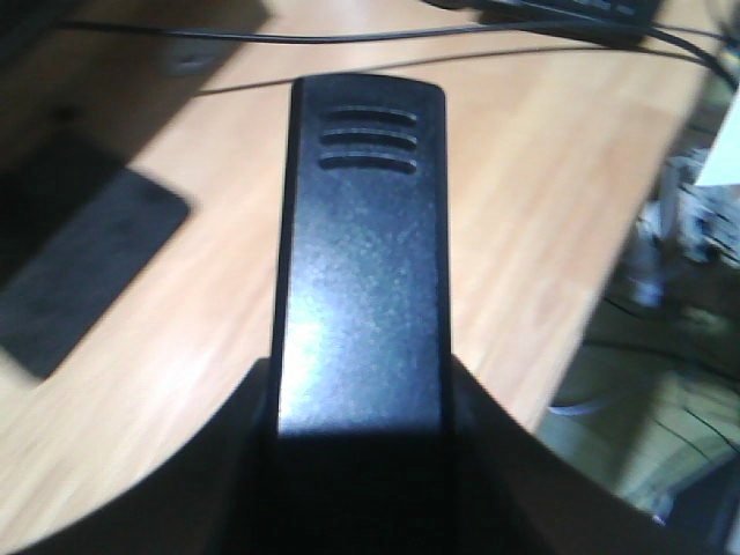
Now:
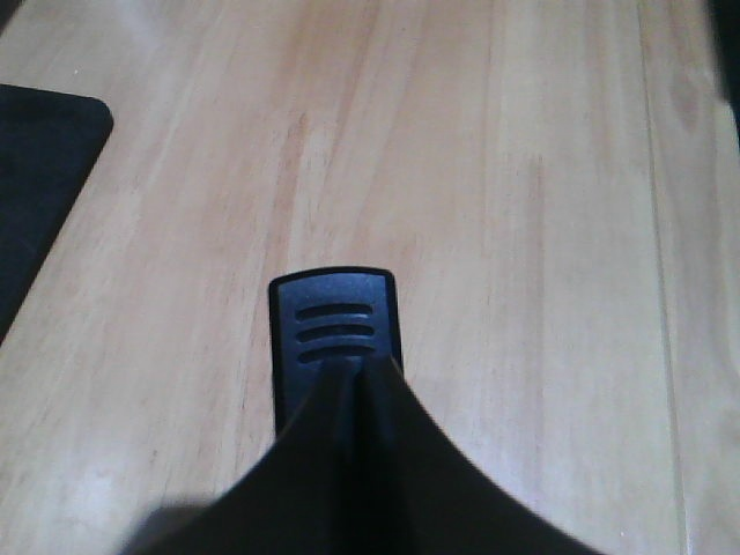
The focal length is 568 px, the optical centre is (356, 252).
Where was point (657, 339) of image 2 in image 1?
hidden
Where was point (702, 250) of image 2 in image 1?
hidden
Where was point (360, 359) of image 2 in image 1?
on the gripper
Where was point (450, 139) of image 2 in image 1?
hidden
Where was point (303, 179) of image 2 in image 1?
hidden
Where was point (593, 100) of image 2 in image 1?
[485, 279]
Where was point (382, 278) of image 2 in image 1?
moved
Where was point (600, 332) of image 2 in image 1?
hidden
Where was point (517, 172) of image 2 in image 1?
hidden
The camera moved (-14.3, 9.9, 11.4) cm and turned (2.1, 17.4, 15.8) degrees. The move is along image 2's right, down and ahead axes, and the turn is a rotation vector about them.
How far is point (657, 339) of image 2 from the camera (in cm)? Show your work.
Match in image 1: hidden, so can't triangulate
Depth by eye ≈ 22.0 cm
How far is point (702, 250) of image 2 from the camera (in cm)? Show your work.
Match in image 1: hidden, so can't triangulate
Depth by eye ≈ 23.7 cm
